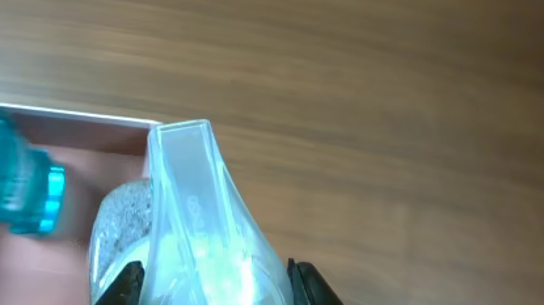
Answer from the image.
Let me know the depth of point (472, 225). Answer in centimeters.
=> It's roughly 44.5 cm from the lens.
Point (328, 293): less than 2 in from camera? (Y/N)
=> N
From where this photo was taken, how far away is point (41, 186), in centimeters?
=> 33.0 cm, roughly.
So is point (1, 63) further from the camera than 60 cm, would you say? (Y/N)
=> N
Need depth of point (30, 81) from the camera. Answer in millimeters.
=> It's about 425 mm away.
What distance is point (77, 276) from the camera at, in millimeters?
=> 370 mm, roughly.
